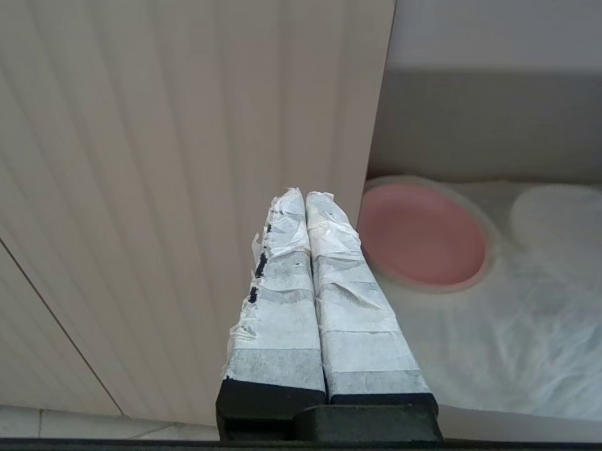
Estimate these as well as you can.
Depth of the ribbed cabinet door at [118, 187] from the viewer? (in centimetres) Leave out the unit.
38.2
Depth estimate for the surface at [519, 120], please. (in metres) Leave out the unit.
0.708
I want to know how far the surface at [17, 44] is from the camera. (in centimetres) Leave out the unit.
28.8
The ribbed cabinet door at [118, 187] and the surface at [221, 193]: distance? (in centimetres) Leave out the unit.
10.1
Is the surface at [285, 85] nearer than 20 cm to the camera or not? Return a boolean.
false
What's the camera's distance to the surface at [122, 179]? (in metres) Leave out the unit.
0.376
